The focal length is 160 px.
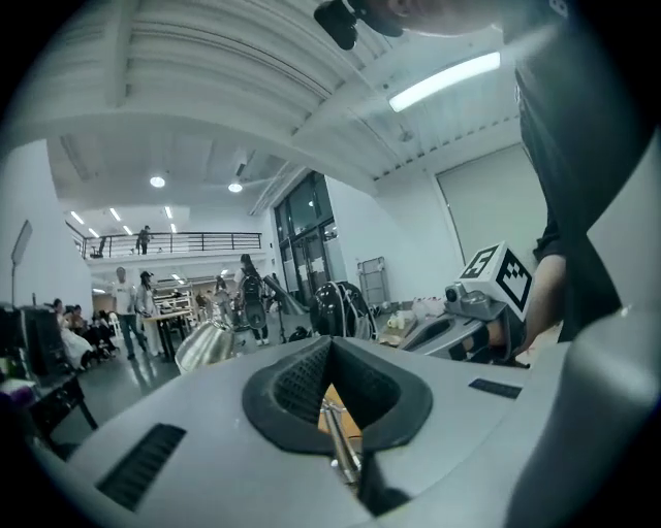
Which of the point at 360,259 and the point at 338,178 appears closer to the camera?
the point at 338,178

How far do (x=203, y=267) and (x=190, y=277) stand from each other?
0.586 m

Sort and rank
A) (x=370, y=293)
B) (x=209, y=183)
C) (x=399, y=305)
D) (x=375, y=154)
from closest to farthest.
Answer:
(x=375, y=154) < (x=399, y=305) < (x=370, y=293) < (x=209, y=183)

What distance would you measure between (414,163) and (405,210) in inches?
34.94

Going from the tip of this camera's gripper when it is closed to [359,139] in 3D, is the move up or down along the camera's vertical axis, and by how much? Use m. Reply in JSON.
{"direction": "up", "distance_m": 1.654}

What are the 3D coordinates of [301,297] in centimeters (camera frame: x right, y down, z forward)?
(-101.3, 124.3, 528.1)

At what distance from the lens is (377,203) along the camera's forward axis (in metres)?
2.963

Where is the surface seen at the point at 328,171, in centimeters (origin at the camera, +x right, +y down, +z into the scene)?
(-1.8, -128.2, 202.4)

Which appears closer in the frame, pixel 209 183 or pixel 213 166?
pixel 213 166

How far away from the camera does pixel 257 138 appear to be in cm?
121.5

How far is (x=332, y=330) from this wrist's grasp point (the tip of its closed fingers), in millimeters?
704

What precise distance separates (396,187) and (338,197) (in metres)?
1.388

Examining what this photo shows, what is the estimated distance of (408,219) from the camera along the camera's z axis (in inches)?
102.79

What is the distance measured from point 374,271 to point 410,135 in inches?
93.54

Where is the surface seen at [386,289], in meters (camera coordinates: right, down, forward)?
(1.117, 0.543, 2.948)

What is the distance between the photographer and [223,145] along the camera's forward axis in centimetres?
281.4

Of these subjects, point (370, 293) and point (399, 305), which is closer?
point (399, 305)

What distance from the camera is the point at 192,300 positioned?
4144mm

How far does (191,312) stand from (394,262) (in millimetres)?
6181

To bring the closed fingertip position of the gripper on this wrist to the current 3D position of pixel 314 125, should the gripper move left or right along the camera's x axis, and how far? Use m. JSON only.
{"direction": "left", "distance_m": 0.176}

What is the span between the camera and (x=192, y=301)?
413.8cm

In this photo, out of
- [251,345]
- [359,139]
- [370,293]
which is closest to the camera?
[359,139]

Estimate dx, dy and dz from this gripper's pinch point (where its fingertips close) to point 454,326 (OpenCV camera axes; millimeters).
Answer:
(132, 19, 30)

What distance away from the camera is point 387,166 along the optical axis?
2.434m

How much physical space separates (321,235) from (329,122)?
125.82 inches

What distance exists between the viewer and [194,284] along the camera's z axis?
4299 mm

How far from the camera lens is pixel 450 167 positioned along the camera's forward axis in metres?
1.983
